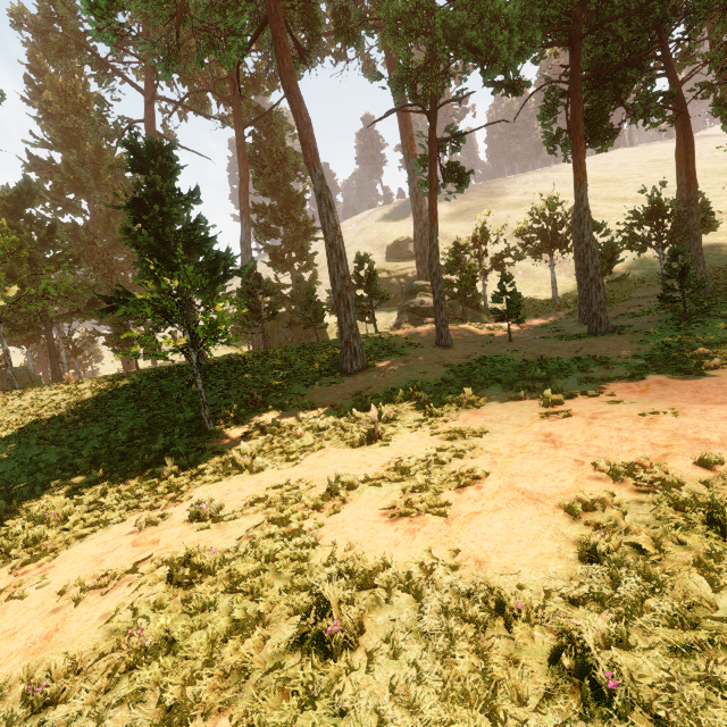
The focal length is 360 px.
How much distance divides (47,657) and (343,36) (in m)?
24.9

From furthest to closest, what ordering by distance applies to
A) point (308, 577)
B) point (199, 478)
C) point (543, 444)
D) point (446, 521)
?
point (199, 478) → point (543, 444) → point (446, 521) → point (308, 577)

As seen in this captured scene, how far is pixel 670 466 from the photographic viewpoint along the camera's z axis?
16.3 feet

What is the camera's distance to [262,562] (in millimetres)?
4410

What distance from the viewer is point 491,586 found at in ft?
10.7

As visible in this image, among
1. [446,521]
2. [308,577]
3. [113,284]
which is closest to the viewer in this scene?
[308,577]

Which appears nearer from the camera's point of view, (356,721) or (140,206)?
(356,721)

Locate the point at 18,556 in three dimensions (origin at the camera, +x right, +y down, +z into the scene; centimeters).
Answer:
(-612, 342, 646)

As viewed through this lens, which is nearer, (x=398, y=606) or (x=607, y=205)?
(x=398, y=606)

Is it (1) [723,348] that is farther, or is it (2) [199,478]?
(1) [723,348]

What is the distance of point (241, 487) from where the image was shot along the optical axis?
7.97 m

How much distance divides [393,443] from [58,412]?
1644 cm

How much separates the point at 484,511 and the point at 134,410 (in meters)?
14.6

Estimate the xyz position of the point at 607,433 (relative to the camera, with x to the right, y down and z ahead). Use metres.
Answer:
(4.43, 1.27, 6.61)

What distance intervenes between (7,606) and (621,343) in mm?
20977

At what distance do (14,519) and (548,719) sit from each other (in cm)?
1123

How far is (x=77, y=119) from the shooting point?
134ft

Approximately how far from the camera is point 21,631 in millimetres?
4312

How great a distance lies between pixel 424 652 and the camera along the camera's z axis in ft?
9.41

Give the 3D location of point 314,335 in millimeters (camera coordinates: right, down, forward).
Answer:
(-4724, -2661, 34750)

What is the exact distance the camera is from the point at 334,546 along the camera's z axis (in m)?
4.62

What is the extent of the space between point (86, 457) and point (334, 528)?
1013cm

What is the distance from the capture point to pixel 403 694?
257cm
